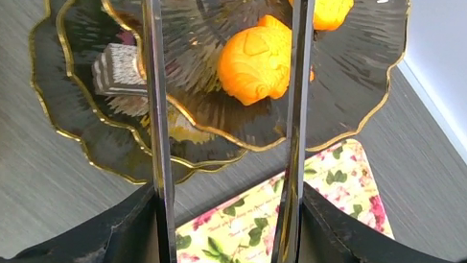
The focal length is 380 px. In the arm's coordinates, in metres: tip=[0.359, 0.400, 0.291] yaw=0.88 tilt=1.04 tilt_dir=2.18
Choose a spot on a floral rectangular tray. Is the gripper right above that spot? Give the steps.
Floral rectangular tray: at (225, 246)
Where the gripper would land: (128, 183)
Error right in the image ≈ 0.110 m
Error up in the image ≈ -0.070 m
Image right, in the arm's axes = (cos(yaw), sin(yaw)) = (cos(0.88), sin(0.88)) = (0.637, 0.771)
Image up, in the arm's axes = (-sin(yaw), cos(yaw)) = (-0.771, 0.637)
Move = error right × image right + error up × image up = 0.110 × (0.637, 0.771) + (-0.070) × (-0.771, 0.637) = (0.124, 0.040) m
New position = tip + move = (0.359, 0.400) + (0.124, 0.040) = (0.483, 0.440) m
Length of the move = √(0.124² + 0.040²) = 0.130 m
Lined up (within 0.02 m)? 0.130 ≥ 0.02, so no
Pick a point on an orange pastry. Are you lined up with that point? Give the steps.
Orange pastry: at (334, 6)
Where the gripper would land: (128, 183)
Error right in the image ≈ 0.061 m
Error up in the image ≈ 0.092 m
Image right, in the arm's axes = (cos(yaw), sin(yaw)) = (cos(0.88), sin(0.88)) = (0.637, 0.771)
Image up, in the arm's axes = (-sin(yaw), cos(yaw)) = (-0.771, 0.637)
Move = error right × image right + error up × image up = 0.061 × (0.637, 0.771) + 0.092 × (-0.771, 0.637) = (-0.032, 0.106) m
New position = tip + move = (0.359, 0.400) + (-0.032, 0.106) = (0.327, 0.506) m
Length of the move = √((-0.032)² + 0.106²) = 0.111 m
Lined up (within 0.02 m)? 0.111 ≥ 0.02, so no
